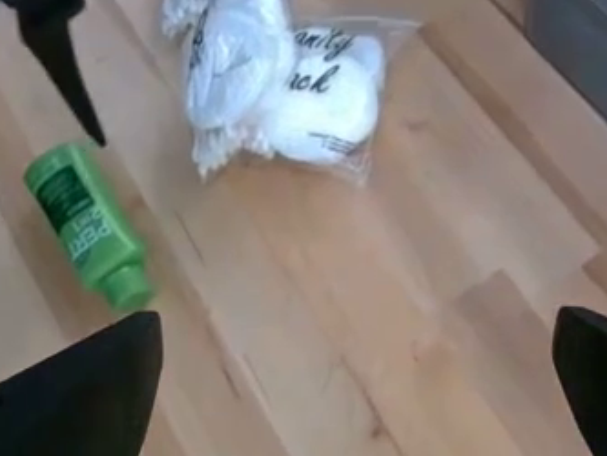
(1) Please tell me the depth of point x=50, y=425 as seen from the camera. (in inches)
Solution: 2.8 inches.
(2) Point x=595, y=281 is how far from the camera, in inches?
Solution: 10.8 inches.
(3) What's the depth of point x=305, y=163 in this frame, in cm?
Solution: 30.5 centimetres.
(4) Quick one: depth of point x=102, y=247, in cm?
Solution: 30.0 centimetres.
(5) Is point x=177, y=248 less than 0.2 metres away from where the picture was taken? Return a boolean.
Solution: False
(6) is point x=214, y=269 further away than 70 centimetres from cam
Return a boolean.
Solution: False
